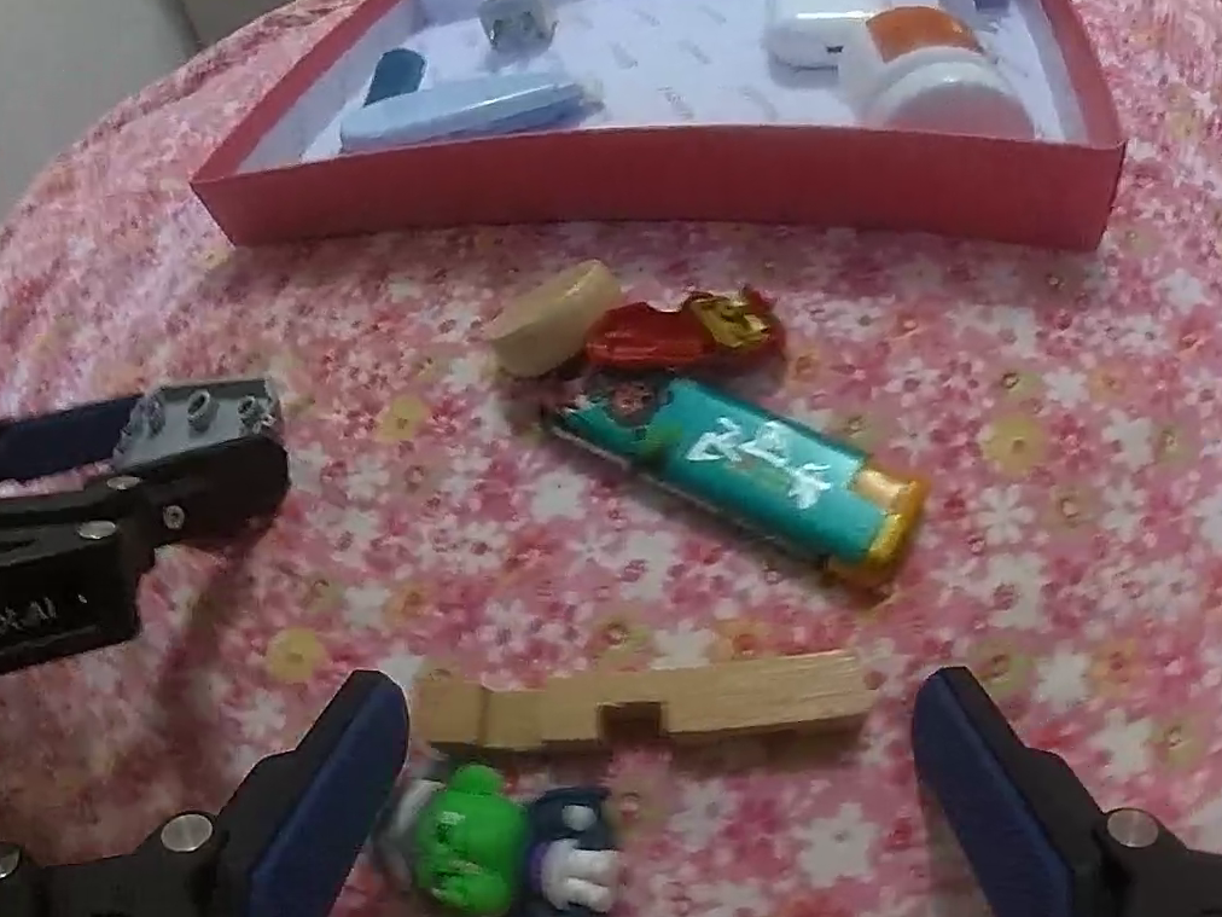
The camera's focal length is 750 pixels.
**Question:** If y grows downward from the top of the photo, does the teal lighter at pixel 760,469 have a smaller y than the toy at pixel 820,688? Answer in JSON.
**Answer:** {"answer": "yes"}

**Question:** If this photo were flipped upside down, would the teal lighter at pixel 760,469 appear above the toy at pixel 820,688? Answer in JSON.
**Answer:** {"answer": "no"}

